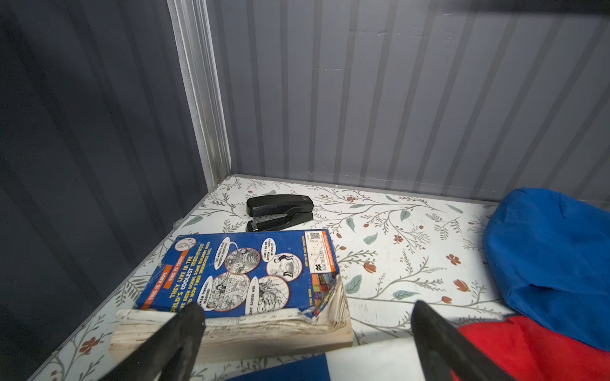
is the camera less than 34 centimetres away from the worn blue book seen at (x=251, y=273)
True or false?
true
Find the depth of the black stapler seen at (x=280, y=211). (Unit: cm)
30.9 centimetres
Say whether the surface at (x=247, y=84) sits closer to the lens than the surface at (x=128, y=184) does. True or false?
false
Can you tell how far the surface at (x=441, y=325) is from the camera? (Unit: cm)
7.6 centimetres
